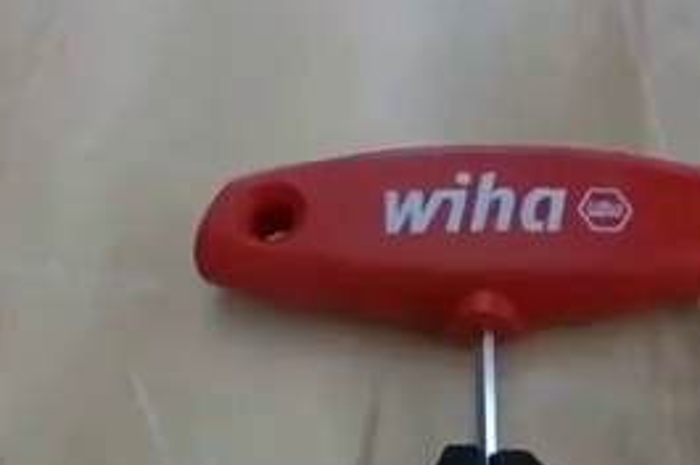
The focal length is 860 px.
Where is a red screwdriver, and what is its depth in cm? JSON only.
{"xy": [468, 244], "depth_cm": 10.0}
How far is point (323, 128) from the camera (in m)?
0.12
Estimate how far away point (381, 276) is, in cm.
10.0
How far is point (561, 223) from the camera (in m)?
0.10
